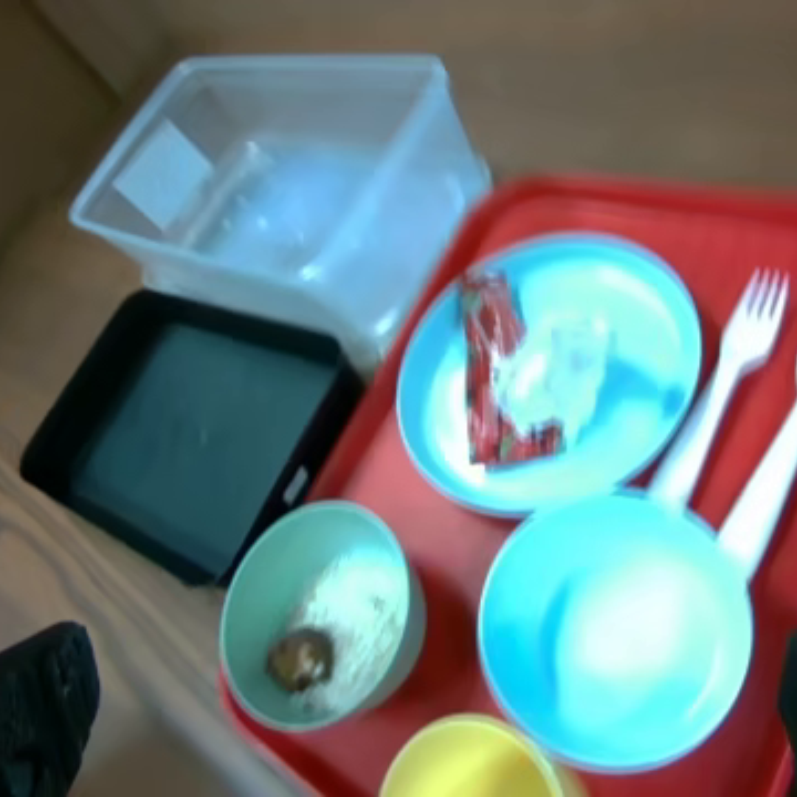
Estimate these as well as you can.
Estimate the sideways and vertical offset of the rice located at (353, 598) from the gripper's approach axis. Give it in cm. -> To line the gripper up with the rice located at (353, 598) in its own frame, it should move 5.1 cm to the left and 20.6 cm down.
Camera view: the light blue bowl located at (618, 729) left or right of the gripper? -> The answer is right.
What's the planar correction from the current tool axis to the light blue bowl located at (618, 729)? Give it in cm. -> Shift 8.0 cm to the right and 19.8 cm down.
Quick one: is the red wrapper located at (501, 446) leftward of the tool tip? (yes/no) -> no
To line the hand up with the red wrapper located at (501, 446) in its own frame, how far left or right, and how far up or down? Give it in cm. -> To center the red wrapper located at (501, 446) on the tool axis, the gripper moves 3.4 cm to the right and 12.7 cm down.
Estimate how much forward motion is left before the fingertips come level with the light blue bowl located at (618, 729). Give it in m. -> 0.159 m ahead.
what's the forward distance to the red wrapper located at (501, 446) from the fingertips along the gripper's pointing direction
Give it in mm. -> About 294 mm.
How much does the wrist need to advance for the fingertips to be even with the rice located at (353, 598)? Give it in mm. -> Approximately 255 mm.
